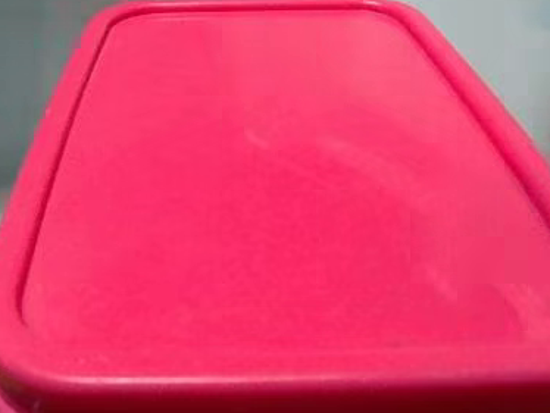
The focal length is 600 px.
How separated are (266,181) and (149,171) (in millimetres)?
14

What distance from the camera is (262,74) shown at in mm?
90

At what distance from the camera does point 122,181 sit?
6.8 cm

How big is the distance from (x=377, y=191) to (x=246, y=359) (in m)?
0.027

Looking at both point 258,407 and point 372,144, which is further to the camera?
point 372,144

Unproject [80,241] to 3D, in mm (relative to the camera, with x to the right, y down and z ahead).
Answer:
(-21, 4, 61)

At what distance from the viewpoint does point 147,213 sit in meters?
0.065

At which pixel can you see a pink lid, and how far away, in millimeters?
[311, 202], 68 millimeters

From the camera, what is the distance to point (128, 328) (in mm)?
54

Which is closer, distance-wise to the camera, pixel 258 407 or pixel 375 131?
pixel 258 407

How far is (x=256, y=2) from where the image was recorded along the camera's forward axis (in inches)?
4.22

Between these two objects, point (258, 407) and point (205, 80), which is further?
point (205, 80)

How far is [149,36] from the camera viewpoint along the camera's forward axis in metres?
0.098

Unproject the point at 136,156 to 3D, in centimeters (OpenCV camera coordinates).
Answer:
(-1.7, -0.6, 7.2)

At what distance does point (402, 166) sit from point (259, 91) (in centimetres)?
2.4

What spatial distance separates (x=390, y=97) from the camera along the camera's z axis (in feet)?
0.279

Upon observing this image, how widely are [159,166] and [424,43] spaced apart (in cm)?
5.1

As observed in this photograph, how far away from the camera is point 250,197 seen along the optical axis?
6.8 cm
